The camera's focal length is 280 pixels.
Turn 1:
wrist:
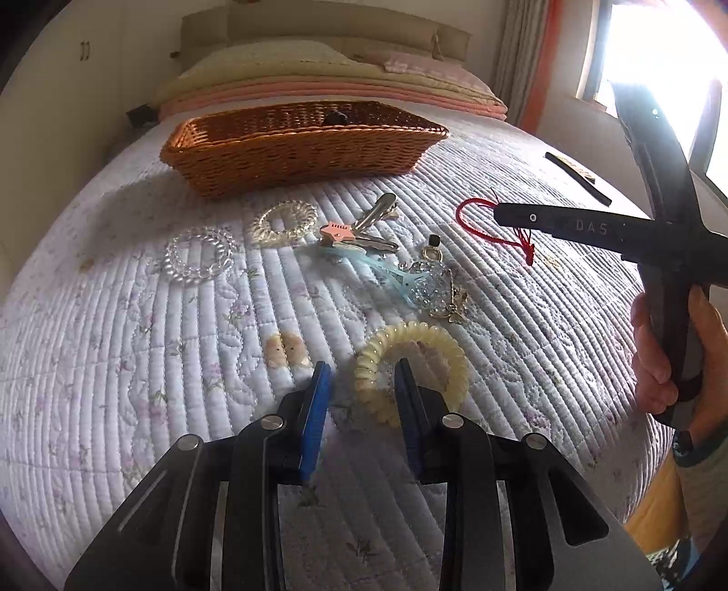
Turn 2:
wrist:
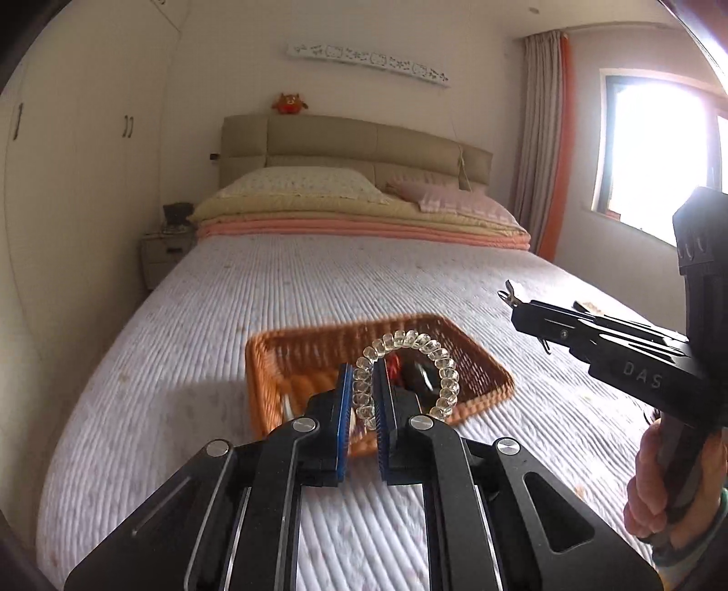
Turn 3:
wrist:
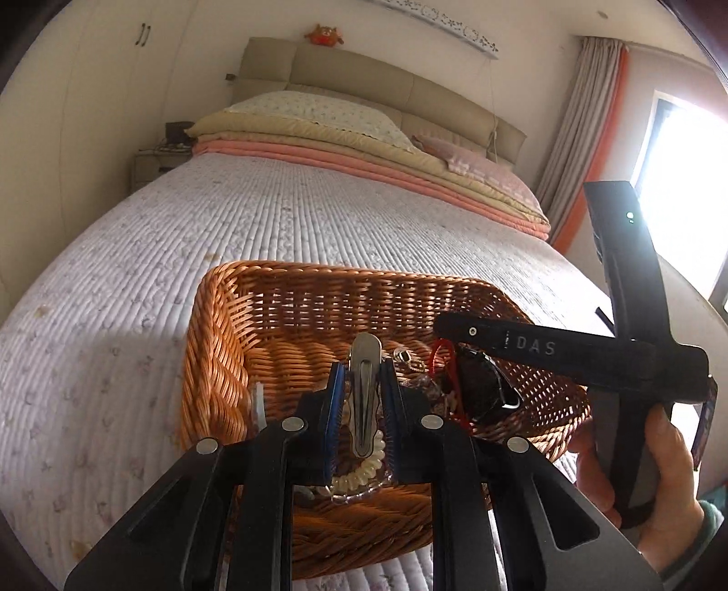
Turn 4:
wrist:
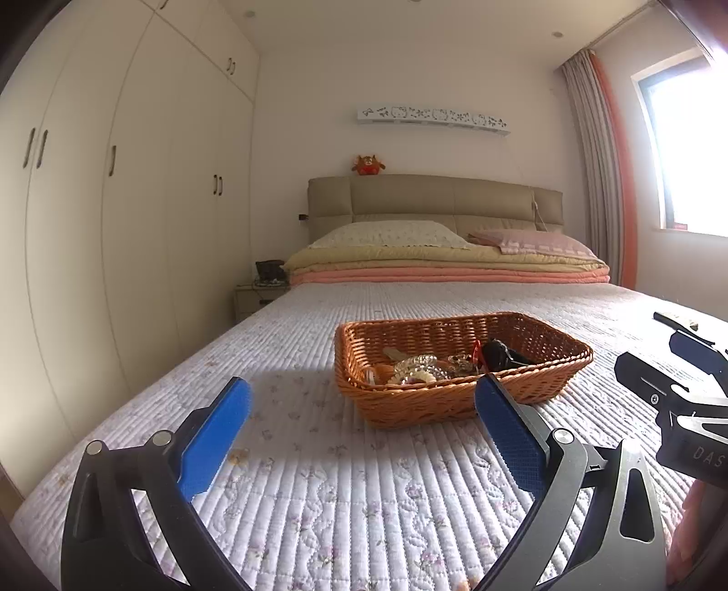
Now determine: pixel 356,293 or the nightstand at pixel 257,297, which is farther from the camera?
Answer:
The nightstand at pixel 257,297.
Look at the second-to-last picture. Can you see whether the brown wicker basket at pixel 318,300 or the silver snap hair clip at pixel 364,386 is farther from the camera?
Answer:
The brown wicker basket.
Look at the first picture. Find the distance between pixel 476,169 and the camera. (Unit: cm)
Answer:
36.0 centimeters.
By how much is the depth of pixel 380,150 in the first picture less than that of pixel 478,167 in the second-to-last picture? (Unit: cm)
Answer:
83.3 centimeters.
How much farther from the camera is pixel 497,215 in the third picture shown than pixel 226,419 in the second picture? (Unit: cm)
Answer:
88.9 centimeters.
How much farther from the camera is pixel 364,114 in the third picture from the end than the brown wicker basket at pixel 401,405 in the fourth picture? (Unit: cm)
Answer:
135.5 centimeters.
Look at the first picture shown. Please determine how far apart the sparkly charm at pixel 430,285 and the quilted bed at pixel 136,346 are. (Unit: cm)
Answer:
18.1 centimeters.
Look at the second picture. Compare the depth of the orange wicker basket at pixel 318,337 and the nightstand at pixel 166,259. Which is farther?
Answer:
The nightstand.
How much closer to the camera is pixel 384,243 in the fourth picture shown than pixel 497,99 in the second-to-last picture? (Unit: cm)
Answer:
20.5 centimeters.
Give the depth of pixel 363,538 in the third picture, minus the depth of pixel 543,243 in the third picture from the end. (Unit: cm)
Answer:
-175.1 centimeters.
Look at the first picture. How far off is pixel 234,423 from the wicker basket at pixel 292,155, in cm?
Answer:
20.5 centimeters.
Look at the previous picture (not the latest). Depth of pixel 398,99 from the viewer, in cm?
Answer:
125.7 centimeters.
